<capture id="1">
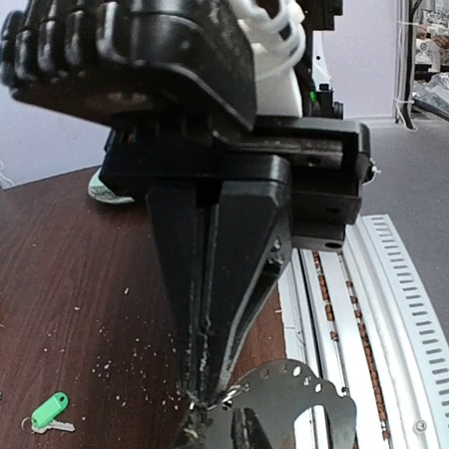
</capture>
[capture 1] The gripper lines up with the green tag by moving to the left.
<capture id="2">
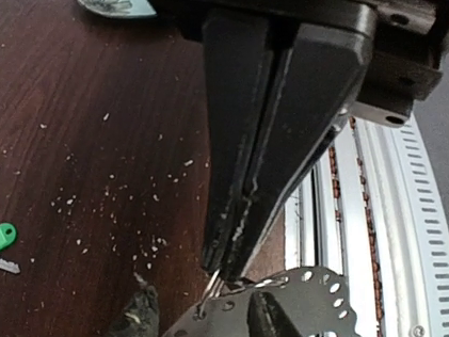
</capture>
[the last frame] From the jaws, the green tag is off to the left as seen in the photo.
